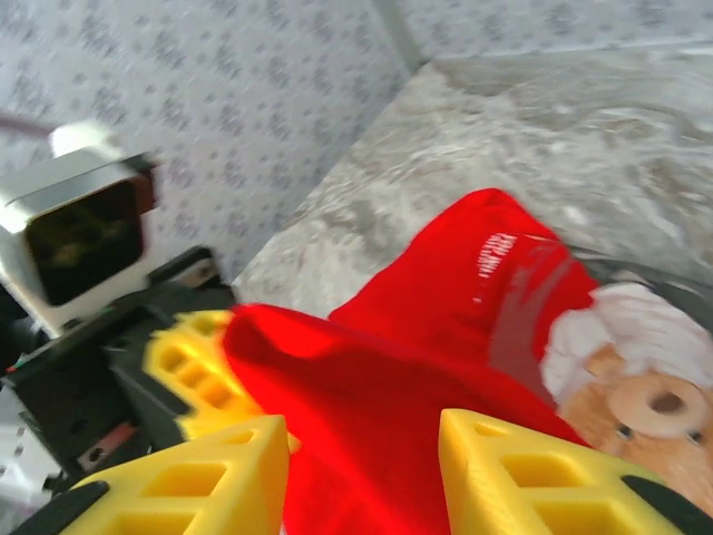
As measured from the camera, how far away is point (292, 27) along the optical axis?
0.71 m

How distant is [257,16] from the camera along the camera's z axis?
67.5 cm

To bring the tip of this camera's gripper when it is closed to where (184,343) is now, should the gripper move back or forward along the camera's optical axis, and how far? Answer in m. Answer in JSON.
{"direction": "forward", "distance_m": 0.071}

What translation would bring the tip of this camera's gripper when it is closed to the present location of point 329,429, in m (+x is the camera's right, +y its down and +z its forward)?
(-0.010, 0.015, 0.043)

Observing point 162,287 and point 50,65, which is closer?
point 162,287

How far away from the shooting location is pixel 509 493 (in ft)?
0.20

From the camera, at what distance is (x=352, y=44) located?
78.4 cm

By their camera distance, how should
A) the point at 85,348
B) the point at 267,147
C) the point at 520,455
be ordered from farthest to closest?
the point at 267,147
the point at 85,348
the point at 520,455

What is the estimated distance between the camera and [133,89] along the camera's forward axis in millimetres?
607

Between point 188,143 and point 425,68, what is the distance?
1.449ft

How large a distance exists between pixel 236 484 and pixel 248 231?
744 millimetres

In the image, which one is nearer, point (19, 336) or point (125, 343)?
point (125, 343)

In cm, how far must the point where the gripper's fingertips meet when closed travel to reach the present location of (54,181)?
12.3

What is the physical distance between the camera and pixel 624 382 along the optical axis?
0.30m

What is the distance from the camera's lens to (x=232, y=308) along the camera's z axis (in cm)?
18.6

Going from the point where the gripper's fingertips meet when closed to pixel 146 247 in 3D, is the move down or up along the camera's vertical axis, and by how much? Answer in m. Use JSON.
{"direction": "up", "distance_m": 0.044}

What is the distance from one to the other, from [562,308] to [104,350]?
0.33 metres

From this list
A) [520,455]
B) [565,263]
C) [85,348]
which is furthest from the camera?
[565,263]

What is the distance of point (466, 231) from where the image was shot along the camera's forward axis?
0.48 meters

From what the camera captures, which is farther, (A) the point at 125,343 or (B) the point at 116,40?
(B) the point at 116,40

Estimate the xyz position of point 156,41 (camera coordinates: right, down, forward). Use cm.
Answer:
(-28.3, -31.8, 60.6)

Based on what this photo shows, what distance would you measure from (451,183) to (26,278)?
0.50 meters

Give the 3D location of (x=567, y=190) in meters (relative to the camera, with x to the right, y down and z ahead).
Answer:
(0.224, -0.083, 0.462)

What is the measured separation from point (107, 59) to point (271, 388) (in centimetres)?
62.5

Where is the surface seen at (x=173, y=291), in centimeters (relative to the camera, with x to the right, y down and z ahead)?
(-8.0, 1.0, 18.8)

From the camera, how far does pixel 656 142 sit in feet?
1.44

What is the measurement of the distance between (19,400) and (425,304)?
352mm
